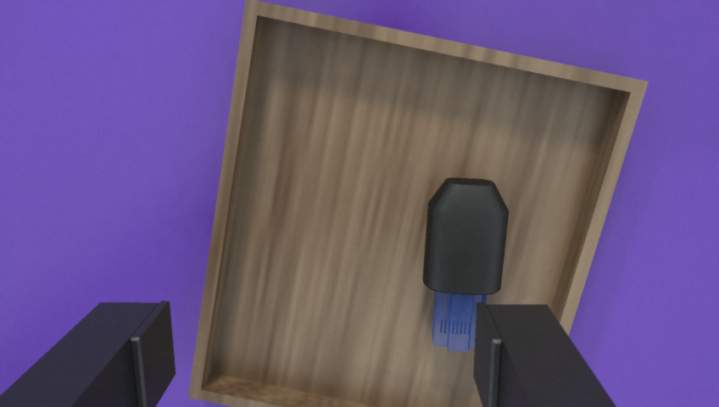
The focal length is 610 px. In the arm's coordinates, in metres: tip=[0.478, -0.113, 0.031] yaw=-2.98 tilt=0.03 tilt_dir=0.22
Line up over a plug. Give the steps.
Plug: at (463, 256)
Going straight down, the gripper lands at: (336, 279)
Gap right in the image ≈ 0.030 m
Gap up in the image ≈ 0.011 m
Image right, in the arm's axes = (cos(yaw), sin(yaw)) = (cos(-2.98), sin(-2.98)) = (-0.987, -0.161)
Image up, in the arm's axes = (-sin(yaw), cos(yaw)) = (0.161, -0.987)
Move = gap right * image right + gap up * image up = 0.030 * (-0.987, -0.161) + 0.011 * (0.161, -0.987) = (-0.028, -0.016) m
New position = tip + move = (0.478, -0.113) + (-0.028, -0.016) = (0.450, -0.129) m
Length of the move = sqrt((-0.028)^2 + (-0.016)^2) = 0.032 m
Already lined up (within 0.02 m)? 0.032 >= 0.02, so no
